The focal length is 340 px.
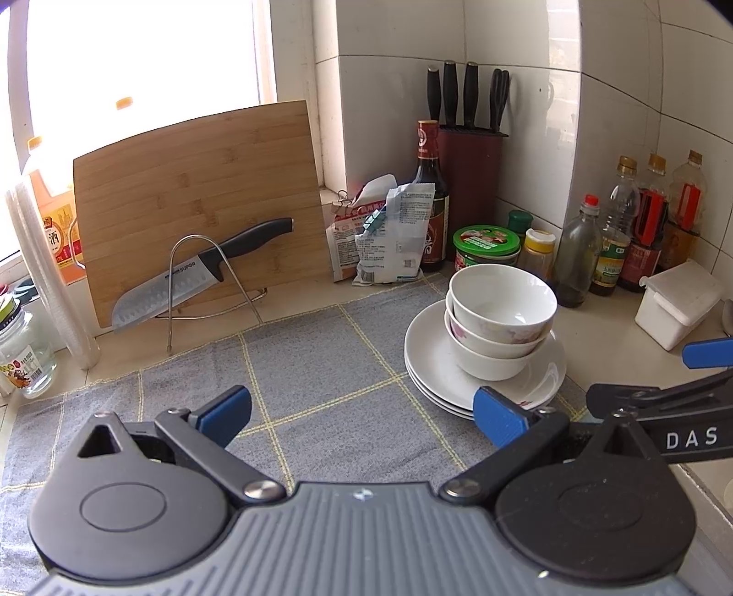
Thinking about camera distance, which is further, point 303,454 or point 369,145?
point 369,145

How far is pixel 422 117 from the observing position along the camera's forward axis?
0.526m

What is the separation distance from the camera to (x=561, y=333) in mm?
423

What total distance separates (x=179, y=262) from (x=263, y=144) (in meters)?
0.192

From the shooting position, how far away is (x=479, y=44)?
0.455 m

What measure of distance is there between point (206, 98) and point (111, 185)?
28.5 cm

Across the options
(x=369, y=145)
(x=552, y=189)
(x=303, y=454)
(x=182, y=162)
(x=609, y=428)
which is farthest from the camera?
(x=369, y=145)

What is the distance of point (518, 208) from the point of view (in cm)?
53.4

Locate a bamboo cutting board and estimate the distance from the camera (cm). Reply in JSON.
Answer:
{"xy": [197, 197], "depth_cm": 39.5}

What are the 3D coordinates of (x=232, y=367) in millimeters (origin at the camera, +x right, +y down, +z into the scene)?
(-162, 74, 399)

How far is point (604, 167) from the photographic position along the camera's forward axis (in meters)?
0.406

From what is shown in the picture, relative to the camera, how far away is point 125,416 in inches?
12.88

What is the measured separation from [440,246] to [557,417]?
18.37 inches

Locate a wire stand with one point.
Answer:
(217, 252)

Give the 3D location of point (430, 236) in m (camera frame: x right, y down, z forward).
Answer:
(0.104, -0.110, 0.520)

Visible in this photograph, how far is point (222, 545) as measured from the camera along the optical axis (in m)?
0.039

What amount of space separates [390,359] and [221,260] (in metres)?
0.247

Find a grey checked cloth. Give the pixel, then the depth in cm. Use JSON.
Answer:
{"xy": [321, 381], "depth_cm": 38.0}

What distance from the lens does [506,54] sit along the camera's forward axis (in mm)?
415
